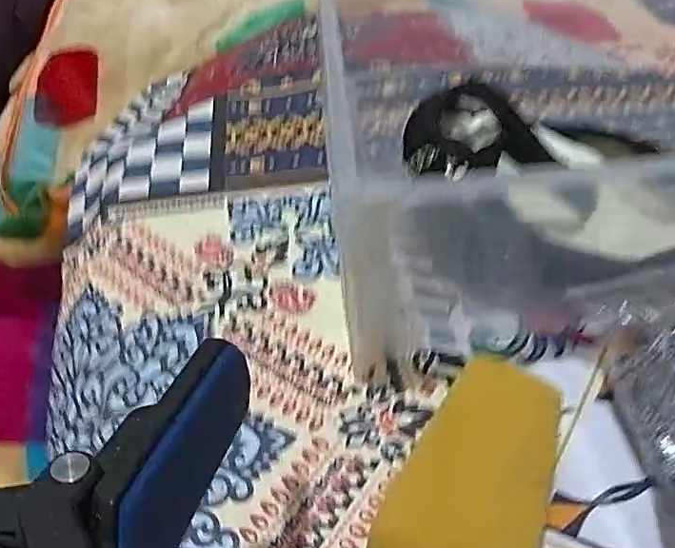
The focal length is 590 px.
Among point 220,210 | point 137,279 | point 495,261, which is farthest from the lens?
point 220,210

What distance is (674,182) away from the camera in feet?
0.457

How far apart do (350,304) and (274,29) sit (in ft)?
1.084

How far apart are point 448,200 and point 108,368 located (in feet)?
0.436

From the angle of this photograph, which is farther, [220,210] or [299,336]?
[220,210]

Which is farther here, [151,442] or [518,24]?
[518,24]

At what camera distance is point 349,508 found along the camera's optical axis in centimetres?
15.8

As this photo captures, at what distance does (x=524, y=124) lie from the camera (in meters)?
0.211

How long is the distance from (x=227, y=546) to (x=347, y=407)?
0.059 meters

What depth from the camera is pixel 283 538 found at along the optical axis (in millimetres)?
153

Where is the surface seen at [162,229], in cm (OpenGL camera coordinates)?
(-7.5, 1.6, -24.0)

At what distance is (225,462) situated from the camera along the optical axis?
17.0 centimetres

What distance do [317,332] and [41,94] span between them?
0.495 meters

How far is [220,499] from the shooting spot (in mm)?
162

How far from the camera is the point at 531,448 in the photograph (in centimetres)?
13.6

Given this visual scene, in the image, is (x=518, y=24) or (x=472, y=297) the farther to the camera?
(x=518, y=24)

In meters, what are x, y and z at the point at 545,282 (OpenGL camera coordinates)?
(0.063, -0.003, -0.170)

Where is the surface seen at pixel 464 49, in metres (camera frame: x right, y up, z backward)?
(0.065, 0.118, -0.288)

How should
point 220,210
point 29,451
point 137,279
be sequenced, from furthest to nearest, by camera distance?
point 29,451 → point 220,210 → point 137,279

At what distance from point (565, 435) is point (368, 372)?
0.065 m

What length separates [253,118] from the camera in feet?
0.966

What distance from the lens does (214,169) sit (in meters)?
0.266

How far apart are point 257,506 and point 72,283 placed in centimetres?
12.5
